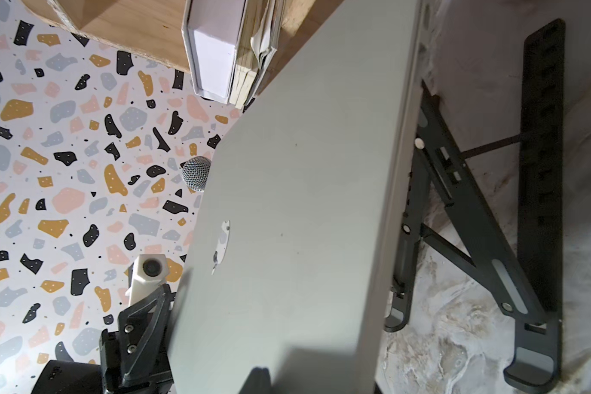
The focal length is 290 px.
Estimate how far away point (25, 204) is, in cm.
64.5
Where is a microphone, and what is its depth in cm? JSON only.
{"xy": [195, 166], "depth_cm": 43.5}
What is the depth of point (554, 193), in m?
0.220
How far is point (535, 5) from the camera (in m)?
0.265
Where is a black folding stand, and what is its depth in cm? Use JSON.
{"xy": [522, 281], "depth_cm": 19.6}
